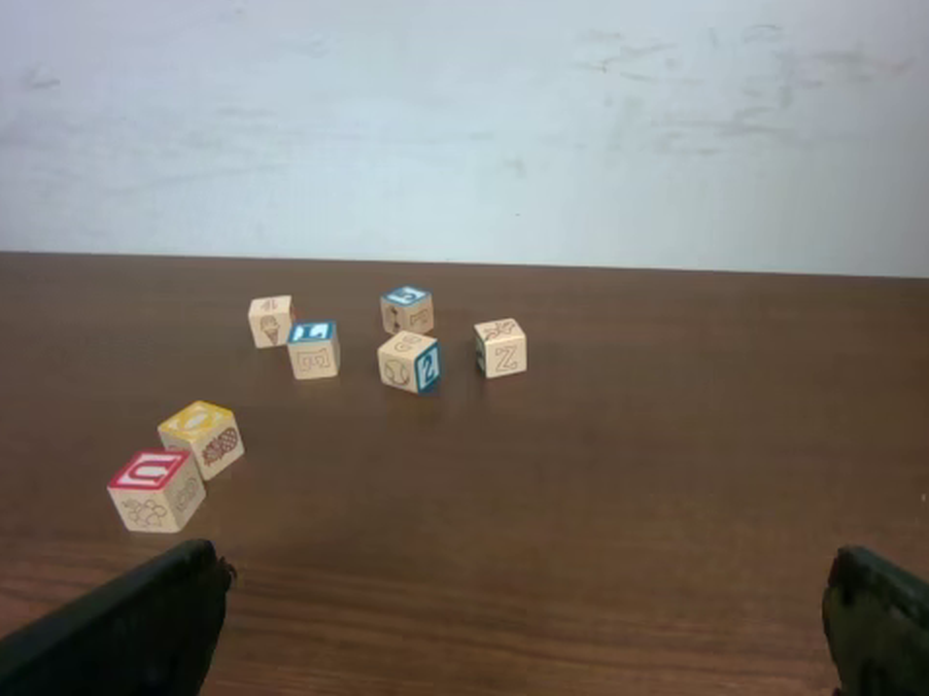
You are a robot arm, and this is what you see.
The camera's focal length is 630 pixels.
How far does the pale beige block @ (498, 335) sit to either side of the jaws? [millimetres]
The lateral move that lines the hand up with the pale beige block @ (498, 335) is 18 mm left.

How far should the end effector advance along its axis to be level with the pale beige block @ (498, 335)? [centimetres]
The along-axis distance from the fingertips to the pale beige block @ (498, 335) works out to 33.6 cm.

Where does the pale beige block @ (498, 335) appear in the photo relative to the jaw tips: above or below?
The pale beige block @ (498, 335) appears above the jaw tips in the photo.

